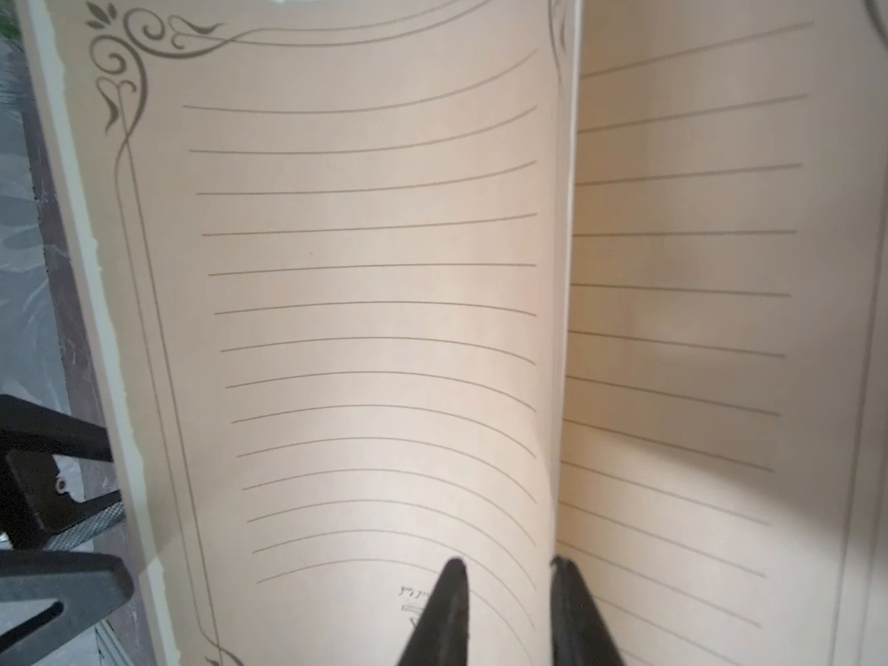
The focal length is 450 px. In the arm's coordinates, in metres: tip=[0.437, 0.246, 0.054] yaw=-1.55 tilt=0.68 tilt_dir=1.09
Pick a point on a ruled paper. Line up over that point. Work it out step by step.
Ruled paper: at (327, 241)
Spot straight below the gripper: (587, 497)
Error right in the picture ≈ -0.079 m
Error up in the picture ≈ 0.065 m
Picture right, in the arm's axes = (cos(yaw), sin(yaw)) = (cos(-1.55), sin(-1.55)) = (0.021, -1.000)
Picture up, in the arm's axes = (-sin(yaw), cos(yaw)) = (1.000, 0.021)
Move = error right × picture right + error up × picture up = -0.079 × (0.021, -1.000) + 0.065 × (1.000, 0.021) = (0.063, 0.080) m
Target = tip + move = (0.437, 0.246) + (0.063, 0.080) = (0.500, 0.326) m
Length of the move = √(0.063² + 0.080²) = 0.102 m
Lined up before moving (within 0.02 m)? 0.102 ≥ 0.02, so no
